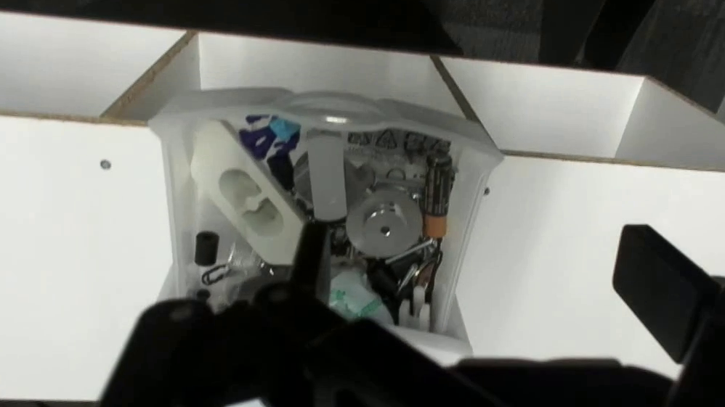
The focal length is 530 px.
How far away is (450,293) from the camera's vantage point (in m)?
0.317

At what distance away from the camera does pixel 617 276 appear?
0.160m

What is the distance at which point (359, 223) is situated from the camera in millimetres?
296

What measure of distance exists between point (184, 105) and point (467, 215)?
15.7 centimetres

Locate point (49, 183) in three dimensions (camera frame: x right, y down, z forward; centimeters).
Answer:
(-23.9, -1.6, 41.5)

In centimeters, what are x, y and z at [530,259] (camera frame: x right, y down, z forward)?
(15.0, 5.0, 47.2)

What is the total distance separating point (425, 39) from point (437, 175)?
51.4 centimetres

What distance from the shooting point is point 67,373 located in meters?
0.512

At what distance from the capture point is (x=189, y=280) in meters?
0.310

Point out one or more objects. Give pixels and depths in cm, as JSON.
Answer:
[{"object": "black-and-orange stick", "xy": [437, 199], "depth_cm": 29.0}, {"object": "metal disc", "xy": [384, 224], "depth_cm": 29.5}, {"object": "light grey strip", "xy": [327, 181], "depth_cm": 27.6}]

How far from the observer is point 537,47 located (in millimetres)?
1168

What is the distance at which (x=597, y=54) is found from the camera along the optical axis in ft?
3.437

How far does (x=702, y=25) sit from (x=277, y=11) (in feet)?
3.150

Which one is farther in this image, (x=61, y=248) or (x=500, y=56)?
(x=500, y=56)

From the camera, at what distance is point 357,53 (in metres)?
0.673

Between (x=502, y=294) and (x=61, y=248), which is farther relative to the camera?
(x=502, y=294)

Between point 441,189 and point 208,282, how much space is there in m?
0.147
